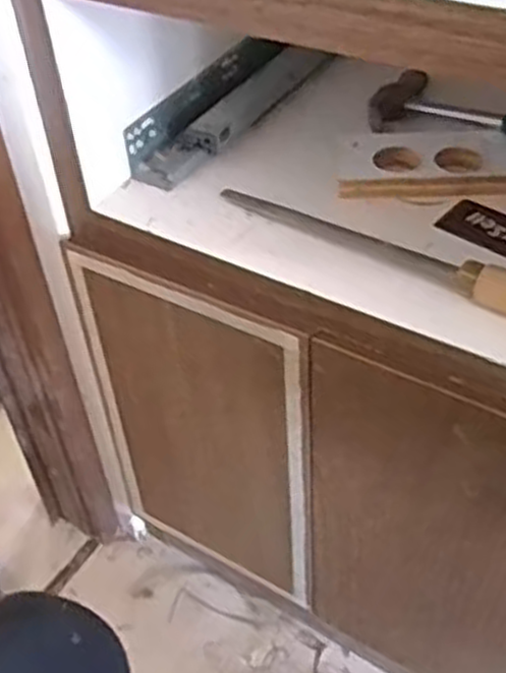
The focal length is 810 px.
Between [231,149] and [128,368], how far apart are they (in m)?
0.220

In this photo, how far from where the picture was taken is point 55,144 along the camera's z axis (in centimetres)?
60.6

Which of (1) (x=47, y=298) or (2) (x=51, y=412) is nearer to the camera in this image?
(1) (x=47, y=298)

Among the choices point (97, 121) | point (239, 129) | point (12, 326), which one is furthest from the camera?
point (12, 326)

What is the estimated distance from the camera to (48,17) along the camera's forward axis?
1.704 ft

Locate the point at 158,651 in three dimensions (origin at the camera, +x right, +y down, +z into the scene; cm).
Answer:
(-10.7, 35.1, 91.6)

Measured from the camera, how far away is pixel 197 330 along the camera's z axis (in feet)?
2.094

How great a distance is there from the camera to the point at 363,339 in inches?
21.51

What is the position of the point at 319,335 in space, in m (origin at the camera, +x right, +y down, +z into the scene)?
(0.045, -0.001, 0.563)

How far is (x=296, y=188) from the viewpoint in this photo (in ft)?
2.077

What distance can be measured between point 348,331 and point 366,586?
30.5 centimetres

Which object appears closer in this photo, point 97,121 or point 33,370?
point 97,121

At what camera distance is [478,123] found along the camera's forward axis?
657mm

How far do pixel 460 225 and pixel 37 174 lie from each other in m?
0.328

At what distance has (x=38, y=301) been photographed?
2.358 ft

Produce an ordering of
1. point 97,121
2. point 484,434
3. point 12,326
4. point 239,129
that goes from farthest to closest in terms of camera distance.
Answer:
1. point 12,326
2. point 239,129
3. point 97,121
4. point 484,434

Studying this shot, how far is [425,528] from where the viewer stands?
640 millimetres

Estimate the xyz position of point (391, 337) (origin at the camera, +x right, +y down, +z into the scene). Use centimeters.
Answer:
(9.0, 0.0, 53.6)

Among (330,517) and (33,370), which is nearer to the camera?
(330,517)

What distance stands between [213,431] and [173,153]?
0.828ft

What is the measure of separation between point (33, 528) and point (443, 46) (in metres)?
0.819

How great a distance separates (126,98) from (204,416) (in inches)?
11.19

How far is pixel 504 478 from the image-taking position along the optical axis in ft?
1.802
